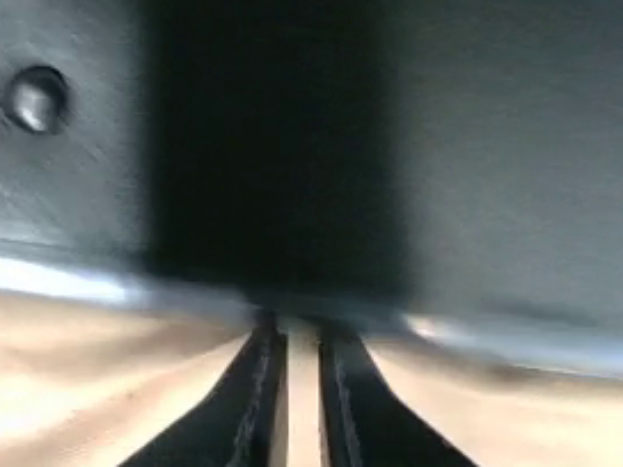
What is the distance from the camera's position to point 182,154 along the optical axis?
112 mm

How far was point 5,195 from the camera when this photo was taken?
0.367 feet

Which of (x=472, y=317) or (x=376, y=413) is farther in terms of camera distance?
(x=472, y=317)

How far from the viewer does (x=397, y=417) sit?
102 millimetres

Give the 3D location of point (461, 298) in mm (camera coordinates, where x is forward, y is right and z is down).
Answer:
(123, 21, 9)

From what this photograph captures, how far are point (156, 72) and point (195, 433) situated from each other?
4.3cm

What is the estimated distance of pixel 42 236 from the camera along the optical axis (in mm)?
114

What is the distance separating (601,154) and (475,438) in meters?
0.083

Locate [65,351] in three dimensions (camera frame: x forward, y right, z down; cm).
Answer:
(16.5, -4.5, 2.2)

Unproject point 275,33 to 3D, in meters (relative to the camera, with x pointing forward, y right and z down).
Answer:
(0.107, -0.004, -0.024)

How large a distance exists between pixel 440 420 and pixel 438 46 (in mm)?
92

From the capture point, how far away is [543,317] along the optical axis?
12.6 cm

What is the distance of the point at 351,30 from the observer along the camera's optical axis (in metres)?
0.108

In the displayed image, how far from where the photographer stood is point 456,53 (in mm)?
110

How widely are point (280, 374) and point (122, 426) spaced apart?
5.8 centimetres

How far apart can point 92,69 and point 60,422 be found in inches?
3.55

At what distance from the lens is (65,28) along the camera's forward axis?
10.5 cm

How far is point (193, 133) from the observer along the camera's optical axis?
111mm
